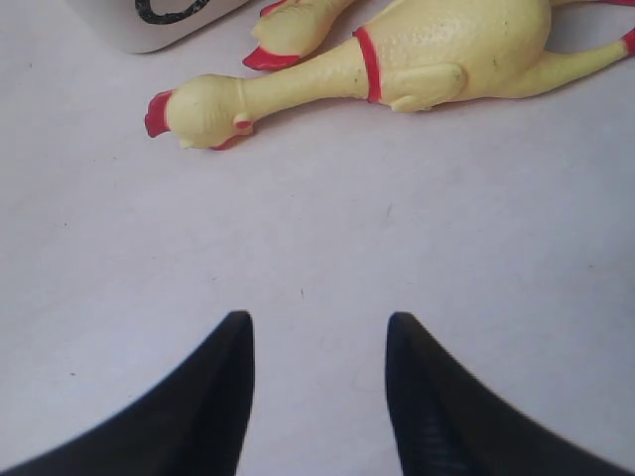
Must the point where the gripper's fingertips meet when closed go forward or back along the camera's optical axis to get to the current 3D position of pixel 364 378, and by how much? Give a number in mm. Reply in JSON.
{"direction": "forward", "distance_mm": 188}

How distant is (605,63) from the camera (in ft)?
1.13

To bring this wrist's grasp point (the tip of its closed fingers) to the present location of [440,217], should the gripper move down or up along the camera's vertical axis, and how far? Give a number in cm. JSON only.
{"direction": "up", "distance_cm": 3.1}

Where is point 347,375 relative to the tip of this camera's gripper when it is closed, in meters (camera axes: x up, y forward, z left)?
(-0.069, 0.190, -0.018)

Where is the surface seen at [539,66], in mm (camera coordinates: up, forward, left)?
(98, 325, -147)

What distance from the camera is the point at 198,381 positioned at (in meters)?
0.08

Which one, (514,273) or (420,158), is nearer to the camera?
(514,273)

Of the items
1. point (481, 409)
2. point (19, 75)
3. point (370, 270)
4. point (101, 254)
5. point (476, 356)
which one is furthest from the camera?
point (19, 75)

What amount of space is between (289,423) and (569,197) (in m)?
0.23

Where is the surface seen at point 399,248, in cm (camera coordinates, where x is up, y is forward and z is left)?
(-2.2, 33.0, -5.6)

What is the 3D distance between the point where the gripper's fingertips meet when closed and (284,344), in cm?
20.8

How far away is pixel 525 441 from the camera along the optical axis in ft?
0.22

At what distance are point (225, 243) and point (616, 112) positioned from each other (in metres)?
0.29

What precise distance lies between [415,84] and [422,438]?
266mm

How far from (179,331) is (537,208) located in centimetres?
25.3

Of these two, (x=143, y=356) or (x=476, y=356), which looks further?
(x=143, y=356)

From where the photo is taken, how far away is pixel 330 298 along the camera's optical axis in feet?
1.07

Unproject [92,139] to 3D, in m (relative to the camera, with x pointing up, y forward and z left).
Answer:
(0.060, 0.388, 0.176)

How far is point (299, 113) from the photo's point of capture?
0.37m

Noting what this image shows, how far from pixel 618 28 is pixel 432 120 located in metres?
0.15

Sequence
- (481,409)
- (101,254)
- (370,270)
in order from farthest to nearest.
(101,254), (370,270), (481,409)

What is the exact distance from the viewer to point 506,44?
30.1cm

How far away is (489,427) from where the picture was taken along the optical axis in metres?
0.07

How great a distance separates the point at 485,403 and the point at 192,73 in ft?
1.21

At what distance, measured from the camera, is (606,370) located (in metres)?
0.29

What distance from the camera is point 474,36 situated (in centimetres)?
30.0

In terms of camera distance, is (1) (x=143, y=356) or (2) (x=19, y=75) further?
(2) (x=19, y=75)
